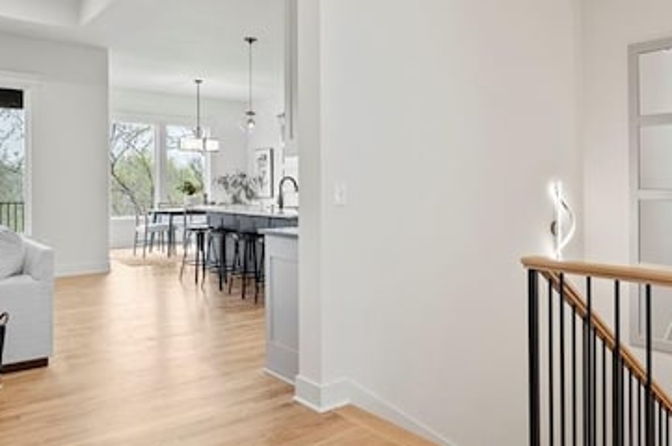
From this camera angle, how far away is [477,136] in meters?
3.69

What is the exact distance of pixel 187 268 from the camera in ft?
27.6

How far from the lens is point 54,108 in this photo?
286 inches

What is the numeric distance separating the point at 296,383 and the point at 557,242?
7.87ft

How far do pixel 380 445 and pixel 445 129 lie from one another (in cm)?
183

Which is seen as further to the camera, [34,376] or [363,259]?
[34,376]

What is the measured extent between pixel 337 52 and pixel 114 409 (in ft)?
6.91

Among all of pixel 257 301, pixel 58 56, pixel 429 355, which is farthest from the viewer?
pixel 58 56

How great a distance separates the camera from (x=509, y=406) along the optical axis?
3.98 meters

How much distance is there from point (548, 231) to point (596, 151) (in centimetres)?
92

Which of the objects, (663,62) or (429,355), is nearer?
(429,355)

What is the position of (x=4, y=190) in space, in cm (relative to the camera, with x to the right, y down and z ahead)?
(-371, -40, 709)

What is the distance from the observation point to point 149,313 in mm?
5368

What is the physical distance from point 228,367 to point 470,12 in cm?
271

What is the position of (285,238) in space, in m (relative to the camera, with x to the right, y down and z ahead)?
(-0.27, 0.08, 3.37)

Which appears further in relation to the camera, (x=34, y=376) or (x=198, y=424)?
(x=34, y=376)

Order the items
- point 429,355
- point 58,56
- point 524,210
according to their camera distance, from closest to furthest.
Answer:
point 429,355 → point 524,210 → point 58,56

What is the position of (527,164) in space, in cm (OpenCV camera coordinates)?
(142, -43, 412)

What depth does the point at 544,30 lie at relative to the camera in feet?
14.0

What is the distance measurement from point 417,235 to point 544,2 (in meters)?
2.32

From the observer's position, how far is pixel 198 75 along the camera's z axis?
920cm

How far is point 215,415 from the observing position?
297 centimetres

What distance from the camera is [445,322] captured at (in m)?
3.51
